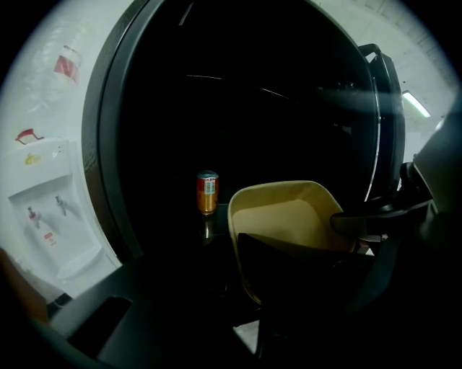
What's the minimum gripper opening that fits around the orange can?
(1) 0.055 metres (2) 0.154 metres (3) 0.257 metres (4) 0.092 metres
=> 1
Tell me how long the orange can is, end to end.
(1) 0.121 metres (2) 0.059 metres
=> 1
